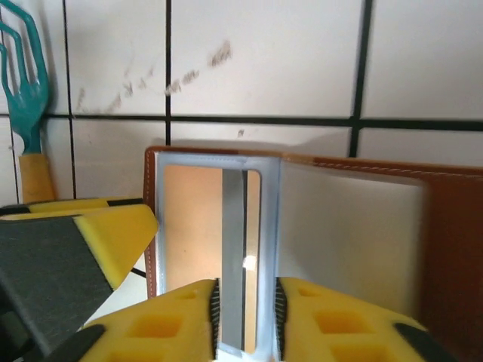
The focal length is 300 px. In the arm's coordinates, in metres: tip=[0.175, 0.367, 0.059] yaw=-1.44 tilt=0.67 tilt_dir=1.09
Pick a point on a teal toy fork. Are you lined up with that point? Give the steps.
Teal toy fork: at (26, 84)
Where the gripper would land, going straight down: (299, 255)
Gap right in the image ≈ -0.223 m
Gap up in the image ≈ 0.102 m
Image right, in the arm's axes = (cos(yaw), sin(yaw)) = (cos(-1.44), sin(-1.44)) = (0.130, -0.991)
Image up, in the arm's axes = (-sin(yaw), cos(yaw)) = (0.991, 0.130)
Move = gap right * image right + gap up * image up = -0.223 * (0.130, -0.991) + 0.102 * (0.991, 0.130) = (0.072, 0.234) m
Goal = tip + move = (0.175, 0.367) + (0.072, 0.234) = (0.247, 0.601) m
Length of the move = sqrt(0.072^2 + 0.234^2) = 0.245 m
Lined up (within 0.02 m)? 0.245 >= 0.02, so no
